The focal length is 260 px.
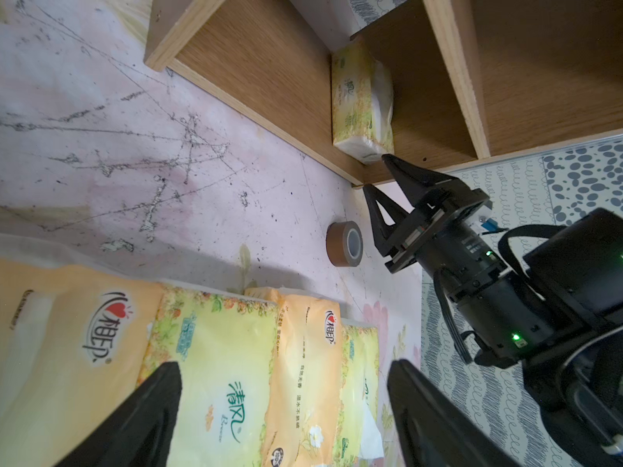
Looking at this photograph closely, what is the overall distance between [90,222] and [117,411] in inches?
4.76

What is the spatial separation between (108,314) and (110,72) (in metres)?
0.147

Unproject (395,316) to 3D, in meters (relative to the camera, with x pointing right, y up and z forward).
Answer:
(0.157, -0.148, 0.523)

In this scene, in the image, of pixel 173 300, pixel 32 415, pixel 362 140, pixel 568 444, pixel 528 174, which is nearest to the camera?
pixel 32 415

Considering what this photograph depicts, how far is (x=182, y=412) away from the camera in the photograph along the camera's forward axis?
0.420ft

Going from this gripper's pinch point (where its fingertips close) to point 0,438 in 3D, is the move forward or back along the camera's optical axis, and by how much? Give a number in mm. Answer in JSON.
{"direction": "back", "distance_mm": 17}

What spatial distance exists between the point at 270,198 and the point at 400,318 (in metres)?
0.402

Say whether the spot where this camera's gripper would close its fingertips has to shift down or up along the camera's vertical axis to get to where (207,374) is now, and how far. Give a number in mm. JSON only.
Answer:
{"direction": "down", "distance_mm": 24}

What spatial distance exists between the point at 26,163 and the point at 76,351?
99mm

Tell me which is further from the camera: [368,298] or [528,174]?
[528,174]

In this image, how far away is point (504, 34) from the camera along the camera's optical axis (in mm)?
330

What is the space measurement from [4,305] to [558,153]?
38.94 inches

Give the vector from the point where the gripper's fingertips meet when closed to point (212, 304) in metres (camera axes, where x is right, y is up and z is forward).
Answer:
(-0.048, 0.010, 0.050)

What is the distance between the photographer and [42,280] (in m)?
0.095

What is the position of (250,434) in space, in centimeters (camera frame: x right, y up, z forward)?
(-3.8, -11.7, 16.2)

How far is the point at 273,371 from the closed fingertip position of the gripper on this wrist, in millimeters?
102

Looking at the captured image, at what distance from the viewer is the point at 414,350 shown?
59.0cm

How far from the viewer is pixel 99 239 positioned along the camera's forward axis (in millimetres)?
145

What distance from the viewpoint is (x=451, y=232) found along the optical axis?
10.24 inches

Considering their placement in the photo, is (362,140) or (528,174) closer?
(362,140)

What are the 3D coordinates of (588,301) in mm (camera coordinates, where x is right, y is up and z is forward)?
(194, -45, 208)

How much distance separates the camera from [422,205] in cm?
26.5

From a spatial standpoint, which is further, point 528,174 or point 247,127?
point 528,174

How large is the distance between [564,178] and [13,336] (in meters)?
0.945

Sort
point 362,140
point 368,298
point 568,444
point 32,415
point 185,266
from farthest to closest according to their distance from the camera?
point 368,298
point 362,140
point 568,444
point 185,266
point 32,415

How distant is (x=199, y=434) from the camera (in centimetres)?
13.5

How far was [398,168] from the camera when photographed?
0.953ft
